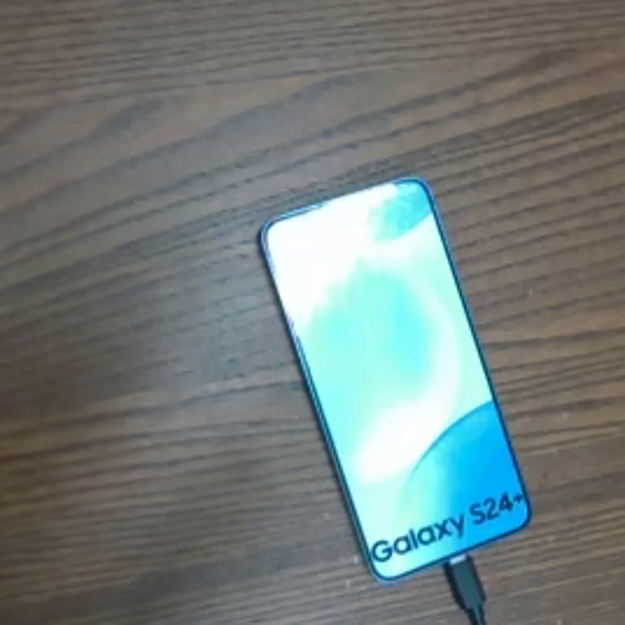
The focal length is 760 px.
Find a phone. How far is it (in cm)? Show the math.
Pixel: (355, 250)
Edge pixels: (339, 196), (455, 553)
Apparent size = √((455 − 339)² + (553 − 196)²) = 375 px
True size ≈ 15.7 cm
Distance = focal length × true size / apparent size = 760 × 15.7 / 375 = 31.8 cm
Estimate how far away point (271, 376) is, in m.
0.316
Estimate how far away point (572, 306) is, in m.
0.340
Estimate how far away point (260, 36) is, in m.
0.320
